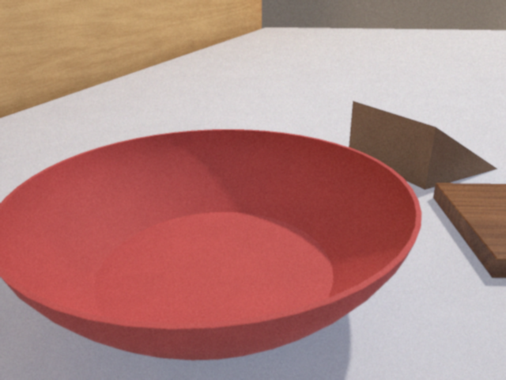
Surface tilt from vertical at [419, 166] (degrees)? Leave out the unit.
0
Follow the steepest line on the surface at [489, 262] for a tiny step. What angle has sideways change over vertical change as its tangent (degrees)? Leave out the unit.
0
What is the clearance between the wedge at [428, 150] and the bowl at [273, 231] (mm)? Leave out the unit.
82
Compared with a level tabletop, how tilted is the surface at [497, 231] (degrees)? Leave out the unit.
0
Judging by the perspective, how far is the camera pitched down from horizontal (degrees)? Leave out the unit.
25
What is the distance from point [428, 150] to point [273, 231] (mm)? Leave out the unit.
128
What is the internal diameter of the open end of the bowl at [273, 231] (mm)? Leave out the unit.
168
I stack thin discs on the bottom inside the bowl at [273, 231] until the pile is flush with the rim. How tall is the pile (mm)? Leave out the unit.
41
